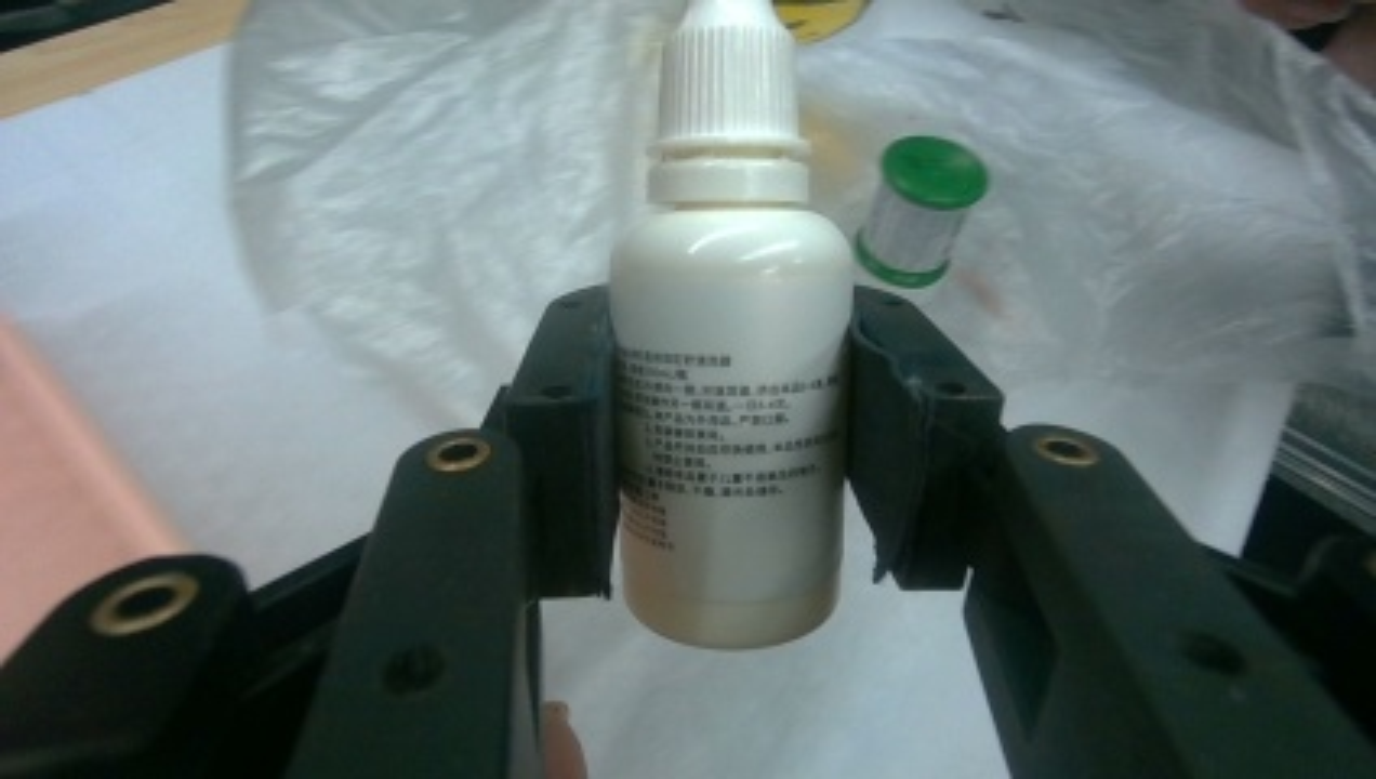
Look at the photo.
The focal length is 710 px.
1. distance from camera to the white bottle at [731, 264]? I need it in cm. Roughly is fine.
8
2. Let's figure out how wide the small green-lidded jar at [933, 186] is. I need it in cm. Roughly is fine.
3
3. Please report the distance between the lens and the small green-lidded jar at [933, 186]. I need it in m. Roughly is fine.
0.25
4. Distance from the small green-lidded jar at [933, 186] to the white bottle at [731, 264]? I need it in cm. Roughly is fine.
20
